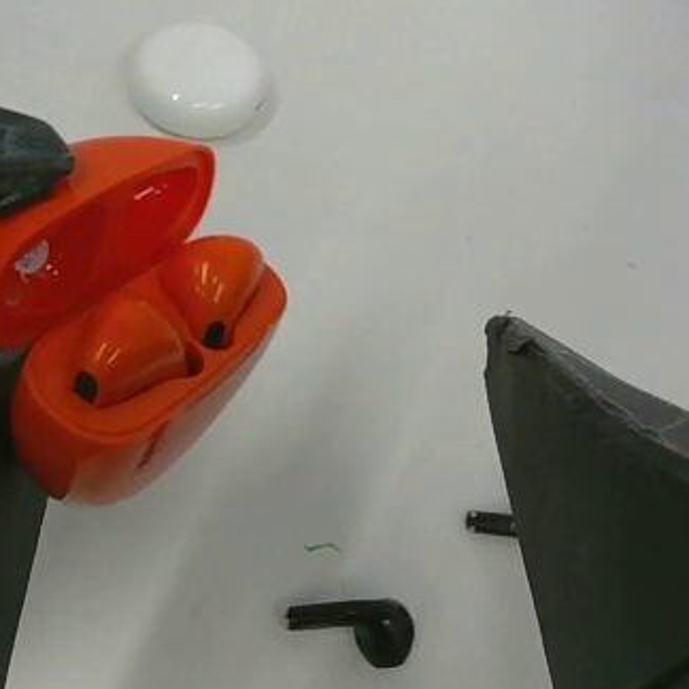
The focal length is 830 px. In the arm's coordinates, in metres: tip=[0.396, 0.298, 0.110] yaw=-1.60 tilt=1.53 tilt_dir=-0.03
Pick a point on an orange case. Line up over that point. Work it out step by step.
Orange case: pixel (47, 262)
Where the gripper would land: (217, 510)
Offset right in the picture ≈ -0.036 m
Offset up in the picture ≈ -0.015 m, ignoring height (the point only appears above the landing spot because of the viewpoint)
Picture right, in the arm's axes = (cos(yaw), sin(yaw)) = (cos(-1.60), sin(-1.60)) = (-0.029, -1.000)
Picture up, in the arm's axes = (-sin(yaw), cos(yaw)) = (1.000, -0.029)
Move = offset right × picture right + offset up × picture up = -0.036 × (-0.029, -1.000) + (-0.015) × (1.000, -0.029) = (-0.014, 0.036) m
Target = tip + move = (0.396, 0.298) + (-0.014, 0.036) = (0.382, 0.334) m
Distance to move = √((-0.014)² + 0.036²) = 0.039 m
Lined up to begin with (within 0.02 m)? 0.039 ≥ 0.02, so no
